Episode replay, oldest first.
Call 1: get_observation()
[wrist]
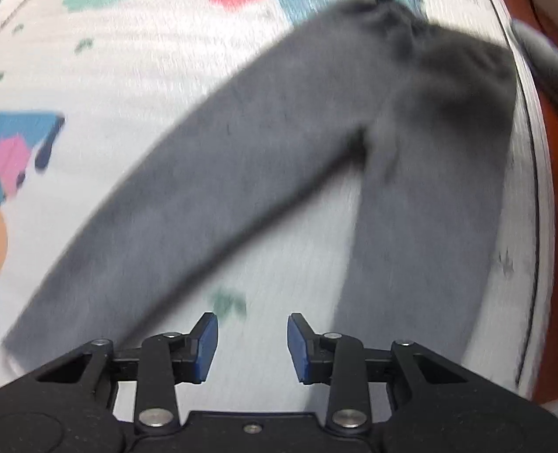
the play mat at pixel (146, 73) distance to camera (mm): 245
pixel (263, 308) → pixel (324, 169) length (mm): 101
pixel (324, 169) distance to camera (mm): 220
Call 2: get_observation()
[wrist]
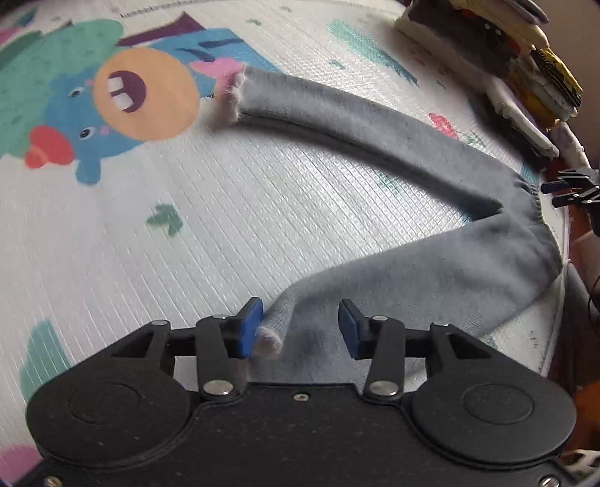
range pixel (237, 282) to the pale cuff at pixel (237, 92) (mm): 180
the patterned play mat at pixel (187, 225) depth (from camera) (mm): 181
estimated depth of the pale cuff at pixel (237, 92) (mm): 235
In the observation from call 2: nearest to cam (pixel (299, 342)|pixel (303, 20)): pixel (299, 342)
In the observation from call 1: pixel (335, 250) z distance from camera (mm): 204
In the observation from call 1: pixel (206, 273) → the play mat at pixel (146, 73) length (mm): 183
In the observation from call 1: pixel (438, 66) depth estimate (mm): 259
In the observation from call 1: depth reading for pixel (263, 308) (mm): 192
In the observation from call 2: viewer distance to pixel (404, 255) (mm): 206
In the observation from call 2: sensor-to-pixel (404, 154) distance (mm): 271
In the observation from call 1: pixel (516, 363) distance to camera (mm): 182
